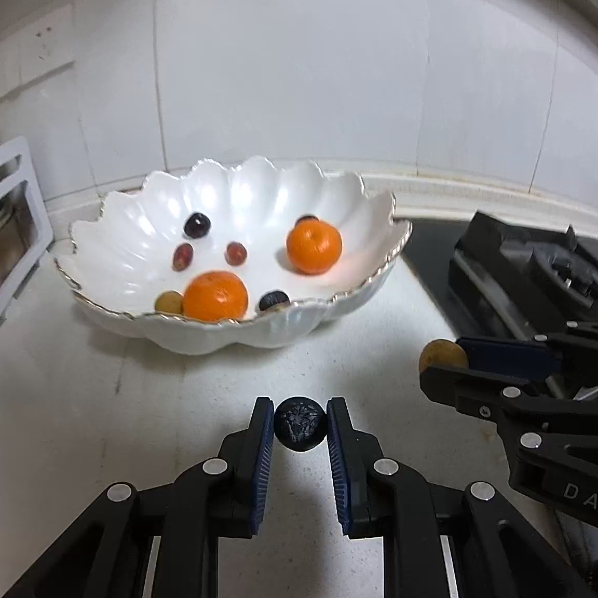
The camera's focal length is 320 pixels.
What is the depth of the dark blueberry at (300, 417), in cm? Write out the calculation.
Physical span ≈ 2.2 cm
Opposite edges: (300, 396), (300, 451)
Apparent span = 451 − 396 = 55 px
Distance = focal length × physical span ÷ apparent span = 320 × 2.2 ÷ 55 = 12.8 cm
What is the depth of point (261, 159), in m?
0.34
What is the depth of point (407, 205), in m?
0.42
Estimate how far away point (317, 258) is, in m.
0.26
